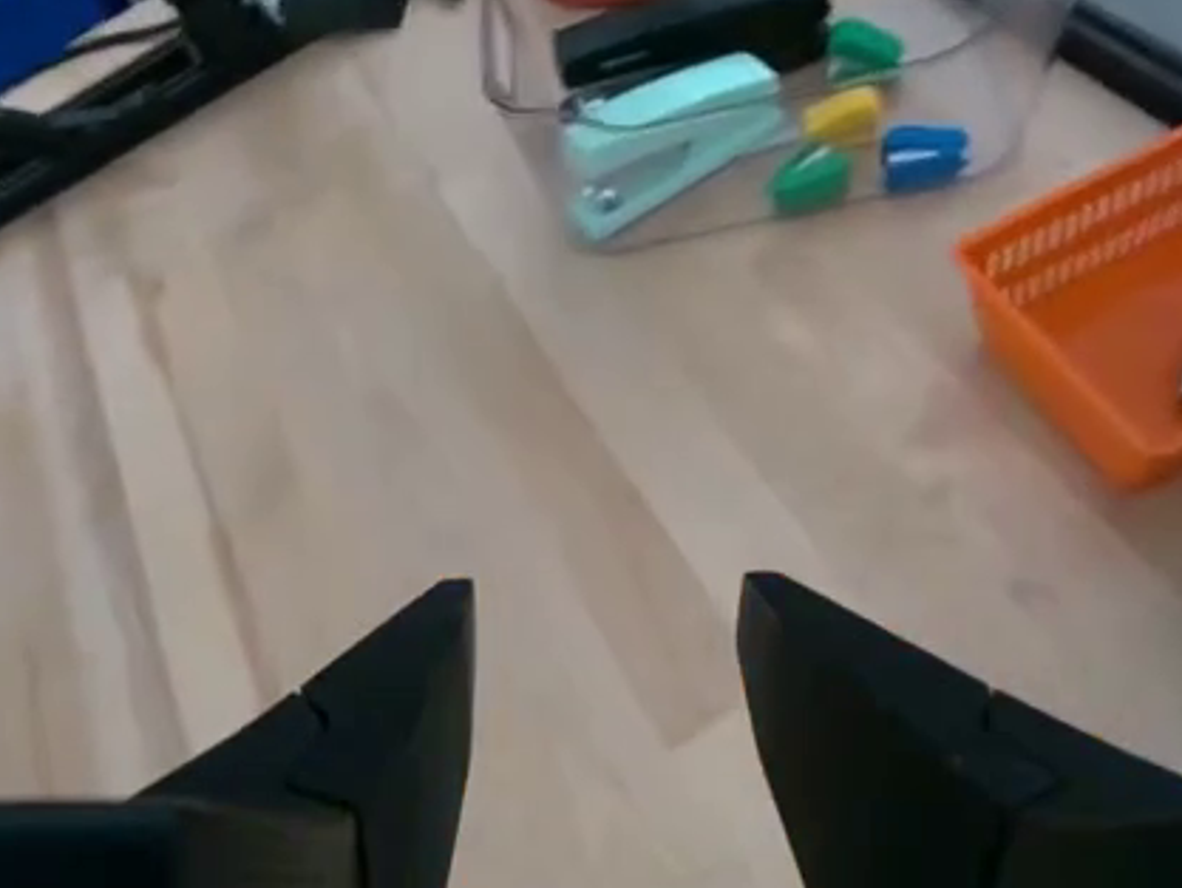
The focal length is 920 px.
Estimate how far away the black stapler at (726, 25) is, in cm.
48.2
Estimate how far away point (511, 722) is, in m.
0.38
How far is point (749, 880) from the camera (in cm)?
32.4
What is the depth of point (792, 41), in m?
0.48
